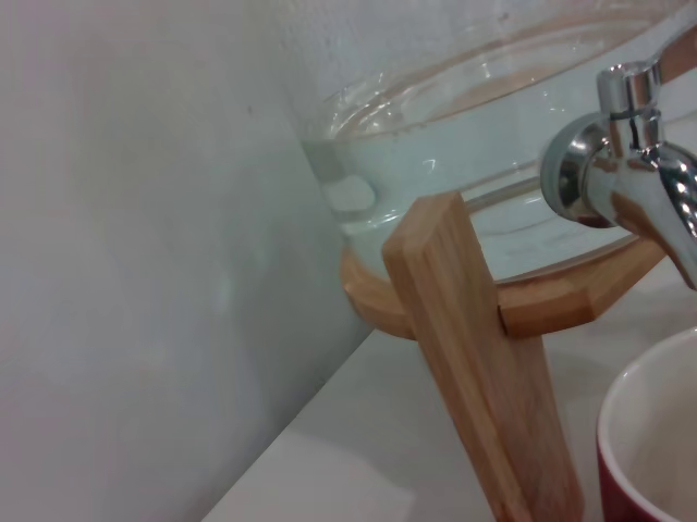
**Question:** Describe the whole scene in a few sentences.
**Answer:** A clear dispenser partly filled with clear liquid rests on a wooden stand, with a shiny metal tap on its side. A cup with a white interior and a red exterior sits below the tap at the lower right. The surface underneath is white, and a plain pale grey wall fills the left side of the tilted view.

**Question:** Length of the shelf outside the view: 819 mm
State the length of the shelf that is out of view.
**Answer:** 819 mm

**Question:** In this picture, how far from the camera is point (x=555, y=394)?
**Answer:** 31.6cm

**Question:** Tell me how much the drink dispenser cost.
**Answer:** The photo doesn't show what the dispenser cost, so I can't tell.

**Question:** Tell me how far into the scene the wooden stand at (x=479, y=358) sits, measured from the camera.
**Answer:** 19.5cm

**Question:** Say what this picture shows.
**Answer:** It shows a close, tilted view of a clear liquid dispenser with a metal tap on a wooden stand, beside a red and white cup.

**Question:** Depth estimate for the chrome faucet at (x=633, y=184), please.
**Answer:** 17.0cm

